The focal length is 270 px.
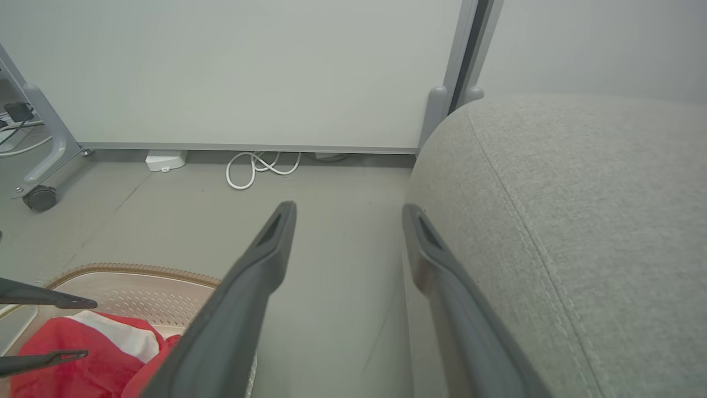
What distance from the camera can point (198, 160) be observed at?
2.550 feet

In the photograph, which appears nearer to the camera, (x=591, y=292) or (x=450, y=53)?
(x=591, y=292)

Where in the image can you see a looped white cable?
[259,166]

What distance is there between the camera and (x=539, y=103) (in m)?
0.277

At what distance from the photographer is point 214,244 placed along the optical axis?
1.867ft

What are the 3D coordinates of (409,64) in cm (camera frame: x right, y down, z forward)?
(11.9, -27.3, 55.6)

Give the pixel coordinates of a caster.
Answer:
(38, 195)

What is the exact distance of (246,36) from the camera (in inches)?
20.67

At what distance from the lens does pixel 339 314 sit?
18.44 inches

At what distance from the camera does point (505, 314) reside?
15.6 centimetres

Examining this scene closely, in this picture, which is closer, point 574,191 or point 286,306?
point 574,191

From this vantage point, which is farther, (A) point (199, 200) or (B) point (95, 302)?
(A) point (199, 200)

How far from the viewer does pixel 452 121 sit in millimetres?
320

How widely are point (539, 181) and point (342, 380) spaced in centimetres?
38.0

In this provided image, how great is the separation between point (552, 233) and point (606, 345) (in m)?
0.065

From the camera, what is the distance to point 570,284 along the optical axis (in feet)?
0.460

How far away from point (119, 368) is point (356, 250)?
1.313 ft

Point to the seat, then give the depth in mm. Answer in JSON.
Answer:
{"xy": [579, 220], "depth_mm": 161}

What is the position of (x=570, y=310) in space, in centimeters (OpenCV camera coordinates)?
(11.1, 5.8, 13.3)

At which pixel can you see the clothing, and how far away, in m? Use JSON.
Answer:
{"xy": [100, 370], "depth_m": 0.306}

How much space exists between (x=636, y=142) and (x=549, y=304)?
16.9 centimetres

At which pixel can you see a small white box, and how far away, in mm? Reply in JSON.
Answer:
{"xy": [166, 160], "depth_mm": 733}
